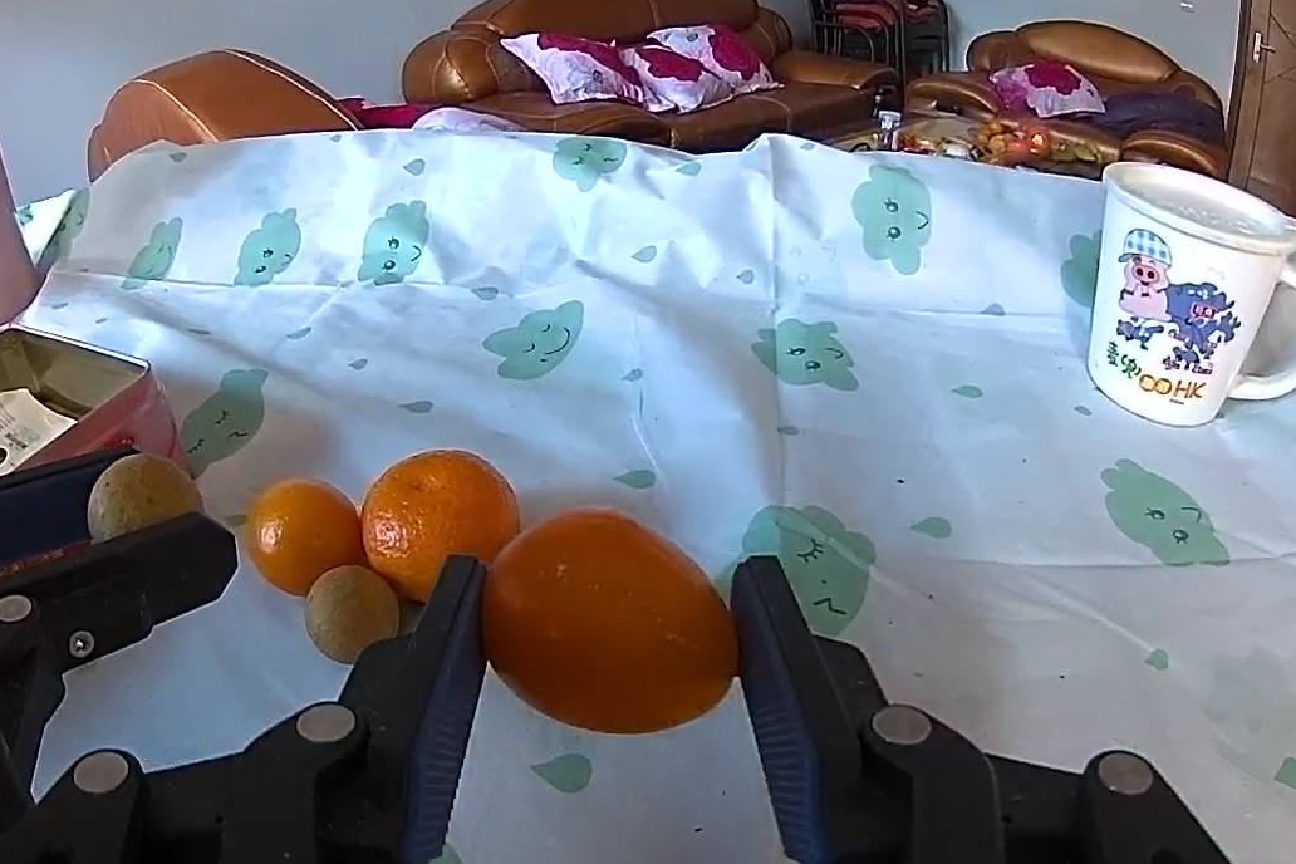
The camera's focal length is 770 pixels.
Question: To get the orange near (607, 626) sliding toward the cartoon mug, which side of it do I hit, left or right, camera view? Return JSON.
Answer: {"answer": "left"}

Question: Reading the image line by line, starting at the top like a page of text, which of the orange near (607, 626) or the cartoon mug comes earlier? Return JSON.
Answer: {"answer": "the cartoon mug"}

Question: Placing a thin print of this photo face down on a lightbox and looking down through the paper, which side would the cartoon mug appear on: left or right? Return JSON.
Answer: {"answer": "left"}

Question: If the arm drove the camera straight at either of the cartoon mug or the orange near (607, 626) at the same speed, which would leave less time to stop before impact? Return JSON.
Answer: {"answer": "the orange"}

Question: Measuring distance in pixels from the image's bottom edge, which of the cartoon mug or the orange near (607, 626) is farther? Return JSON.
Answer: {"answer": "the cartoon mug"}

